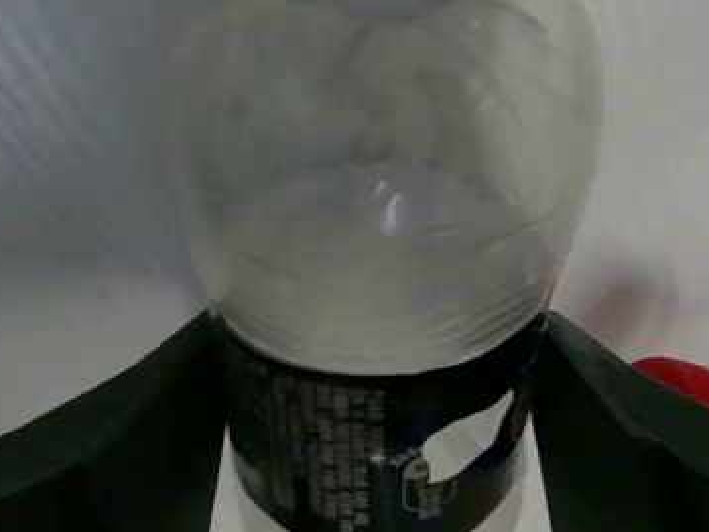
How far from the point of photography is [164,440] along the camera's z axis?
103 millimetres

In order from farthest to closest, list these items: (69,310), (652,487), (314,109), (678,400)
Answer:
(69,310)
(314,109)
(678,400)
(652,487)

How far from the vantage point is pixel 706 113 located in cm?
15.7

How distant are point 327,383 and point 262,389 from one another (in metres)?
0.012

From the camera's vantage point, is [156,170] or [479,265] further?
[156,170]

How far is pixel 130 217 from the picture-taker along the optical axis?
0.152 m

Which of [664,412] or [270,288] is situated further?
[270,288]

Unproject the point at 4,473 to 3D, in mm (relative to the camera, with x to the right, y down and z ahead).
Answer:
(-34, 20, 77)

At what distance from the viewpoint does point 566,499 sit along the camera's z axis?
11.3cm

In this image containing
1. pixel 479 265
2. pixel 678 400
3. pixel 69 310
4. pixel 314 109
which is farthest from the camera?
pixel 69 310

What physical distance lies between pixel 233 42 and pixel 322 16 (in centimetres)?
1.6

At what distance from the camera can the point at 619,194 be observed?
0.166m

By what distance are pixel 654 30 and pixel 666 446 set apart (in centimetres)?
9.4

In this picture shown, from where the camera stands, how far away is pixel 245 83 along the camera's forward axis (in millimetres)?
135

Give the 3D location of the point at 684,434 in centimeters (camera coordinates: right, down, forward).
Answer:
(3.7, 1.9, 8.5)

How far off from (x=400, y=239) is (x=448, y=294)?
0.035 ft

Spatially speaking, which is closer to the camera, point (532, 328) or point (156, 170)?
point (532, 328)

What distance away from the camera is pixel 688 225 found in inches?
6.86

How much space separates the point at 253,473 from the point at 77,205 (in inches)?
2.43

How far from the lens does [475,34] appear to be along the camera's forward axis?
135 mm

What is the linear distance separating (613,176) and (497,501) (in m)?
0.075

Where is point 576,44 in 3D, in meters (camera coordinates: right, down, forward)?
(0.042, -0.042, 0.142)

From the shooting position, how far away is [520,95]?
14.4 cm
